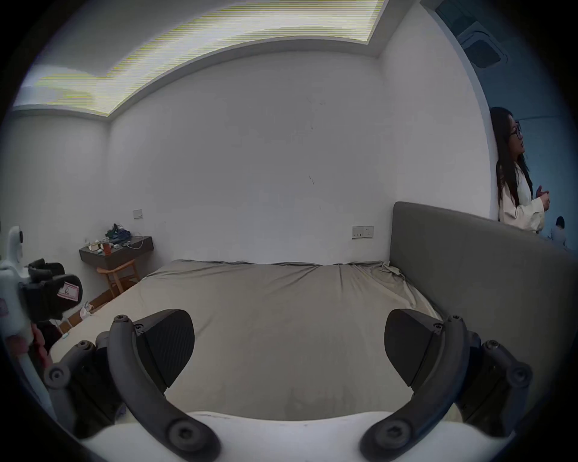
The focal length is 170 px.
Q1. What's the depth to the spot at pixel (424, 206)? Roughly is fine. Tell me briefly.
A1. Measured from the camera, the spot at pixel (424, 206) is 0.78 metres away.

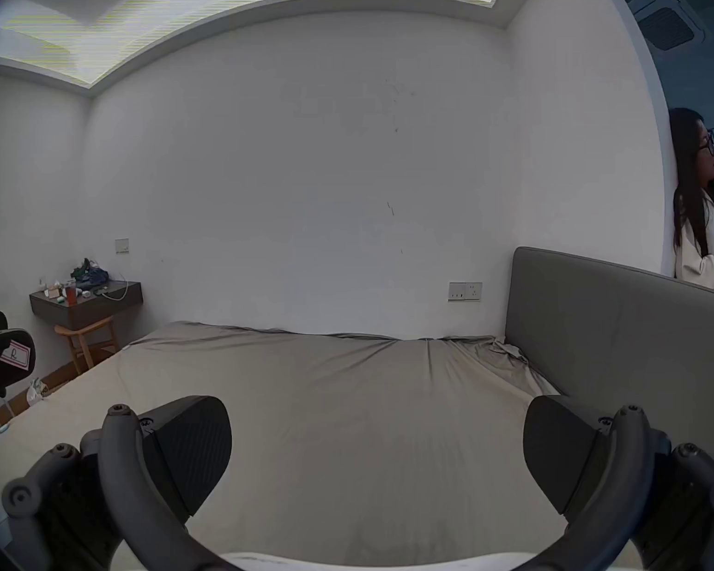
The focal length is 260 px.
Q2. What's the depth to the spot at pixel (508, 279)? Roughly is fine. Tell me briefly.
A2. Measured from the camera, the spot at pixel (508, 279) is 1.23 metres away.

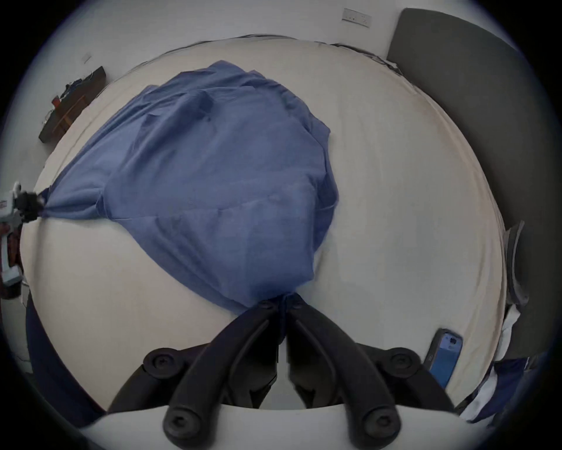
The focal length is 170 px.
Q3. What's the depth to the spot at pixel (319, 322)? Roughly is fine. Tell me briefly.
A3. Measured from the camera, the spot at pixel (319, 322) is 0.07 metres away.

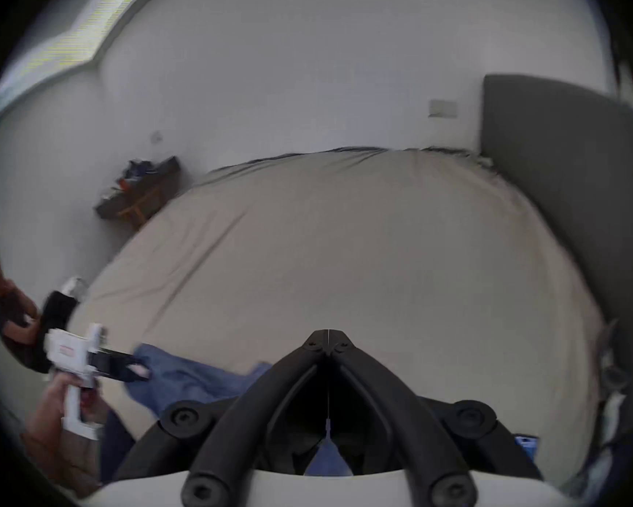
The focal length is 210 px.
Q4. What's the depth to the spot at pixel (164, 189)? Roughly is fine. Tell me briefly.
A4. Measured from the camera, the spot at pixel (164, 189) is 1.40 metres away.

